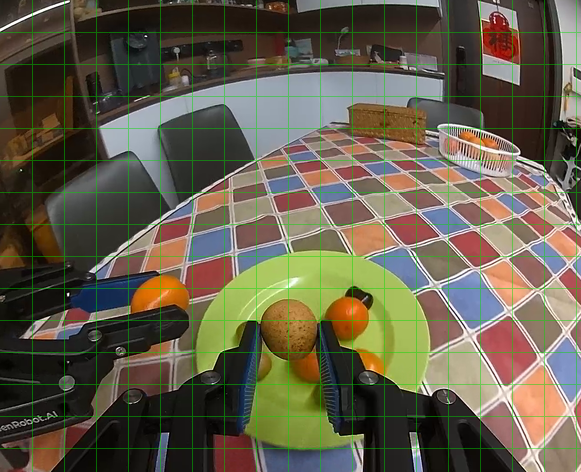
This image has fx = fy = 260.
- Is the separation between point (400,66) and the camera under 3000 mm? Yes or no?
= yes
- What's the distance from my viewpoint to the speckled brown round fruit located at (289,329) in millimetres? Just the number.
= 108
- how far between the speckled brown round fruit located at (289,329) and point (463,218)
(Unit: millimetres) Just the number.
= 410
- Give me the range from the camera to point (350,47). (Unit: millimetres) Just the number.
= 1661
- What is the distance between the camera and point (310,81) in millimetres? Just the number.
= 1620
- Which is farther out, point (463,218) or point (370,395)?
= point (463,218)
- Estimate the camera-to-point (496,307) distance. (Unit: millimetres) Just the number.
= 233
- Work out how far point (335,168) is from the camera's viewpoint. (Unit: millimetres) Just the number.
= 587
